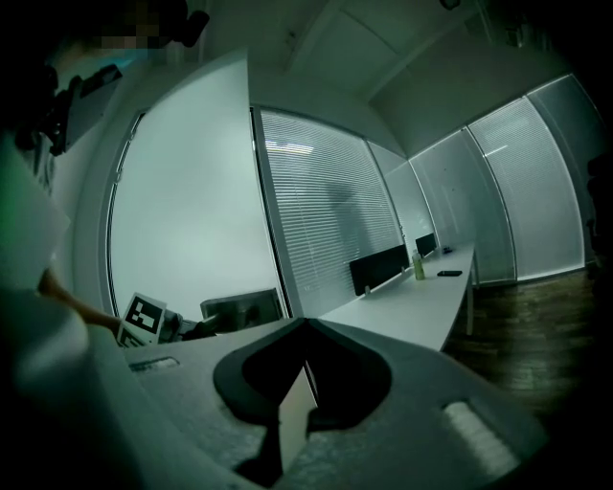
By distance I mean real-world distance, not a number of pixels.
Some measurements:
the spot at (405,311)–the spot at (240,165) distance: 1.105 m
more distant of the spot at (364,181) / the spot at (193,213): the spot at (364,181)
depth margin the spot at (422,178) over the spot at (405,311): 1.371 m
